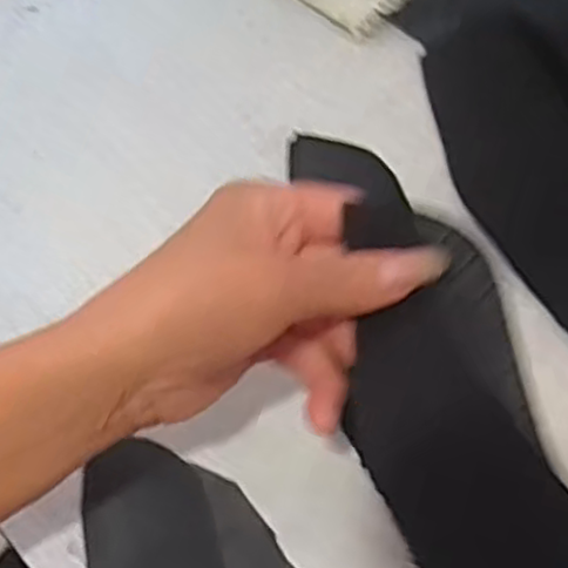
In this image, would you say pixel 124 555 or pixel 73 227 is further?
pixel 73 227

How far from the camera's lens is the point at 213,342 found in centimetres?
25.2

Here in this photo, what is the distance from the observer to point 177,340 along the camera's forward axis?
0.248m

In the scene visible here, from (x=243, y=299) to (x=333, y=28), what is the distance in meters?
0.225

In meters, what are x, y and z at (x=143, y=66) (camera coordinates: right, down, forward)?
(-0.073, -0.114, 0.427)

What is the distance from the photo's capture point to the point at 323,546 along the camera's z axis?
330 millimetres

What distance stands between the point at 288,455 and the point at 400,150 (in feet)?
0.513

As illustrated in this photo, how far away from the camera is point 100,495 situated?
346 millimetres

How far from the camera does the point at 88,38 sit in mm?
435

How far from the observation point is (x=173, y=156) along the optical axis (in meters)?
0.407

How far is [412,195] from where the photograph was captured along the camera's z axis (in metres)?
0.386

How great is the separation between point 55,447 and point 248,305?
0.075m

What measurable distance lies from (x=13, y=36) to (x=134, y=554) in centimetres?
27.4

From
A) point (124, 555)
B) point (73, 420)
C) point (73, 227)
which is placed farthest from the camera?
point (73, 227)

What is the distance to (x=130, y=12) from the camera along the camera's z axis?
1.445 feet

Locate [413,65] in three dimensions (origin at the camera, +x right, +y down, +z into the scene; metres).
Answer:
(0.066, -0.111, 0.413)

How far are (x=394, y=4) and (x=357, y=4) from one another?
0.019 metres

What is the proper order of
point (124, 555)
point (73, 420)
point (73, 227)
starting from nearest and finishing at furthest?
point (73, 420) → point (124, 555) → point (73, 227)

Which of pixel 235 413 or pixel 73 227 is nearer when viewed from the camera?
pixel 235 413

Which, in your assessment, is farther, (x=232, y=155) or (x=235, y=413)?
(x=232, y=155)

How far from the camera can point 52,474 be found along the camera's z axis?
0.268 metres

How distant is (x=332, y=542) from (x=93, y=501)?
10.0 centimetres

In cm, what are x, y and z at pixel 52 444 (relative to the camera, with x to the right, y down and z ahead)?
(-7.2, 4.9, 25.8)
